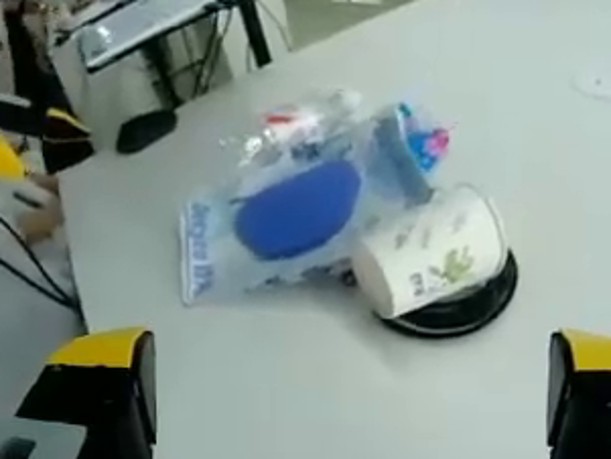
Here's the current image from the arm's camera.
Measured from the camera, the farther of pixel <208, 1> and pixel <242, 342> is pixel <208, 1>.
The distance between the camera and pixel <394, 260> comes out to 9 in.
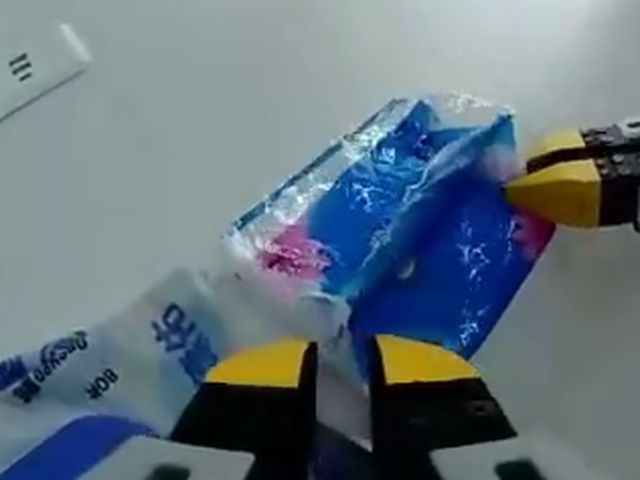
Measured from the camera, the farther of pixel <412, 13> and pixel <233, 339> is pixel <412, 13>.
The distance between the camera and pixel <67, 329> comes out to 6 in.
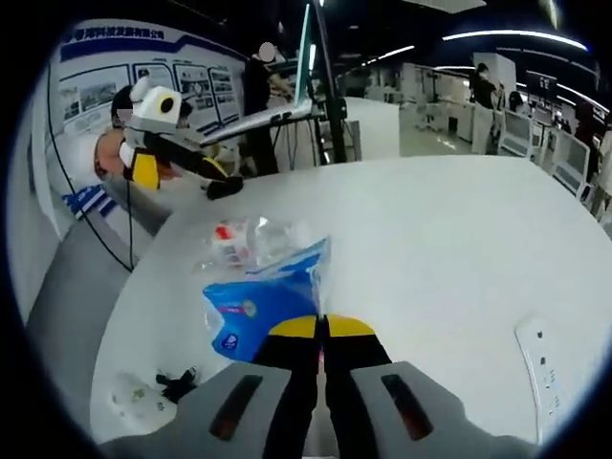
Measured from the camera, the farther of pixel <384, 255> and pixel <425, 324> is pixel <384, 255>.
The distance between the camera and pixel <179, 324> comes out to 7 in.
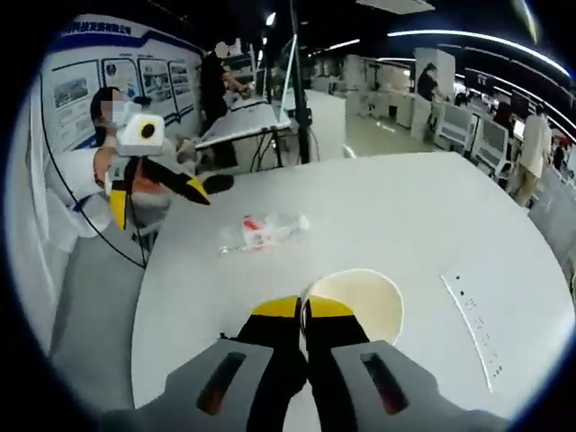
Measured from the camera, the farther of pixel <343, 67> and pixel <247, 151> is pixel <343, 67>.
The distance between the camera and pixel <152, 163> comes out to 9 in.
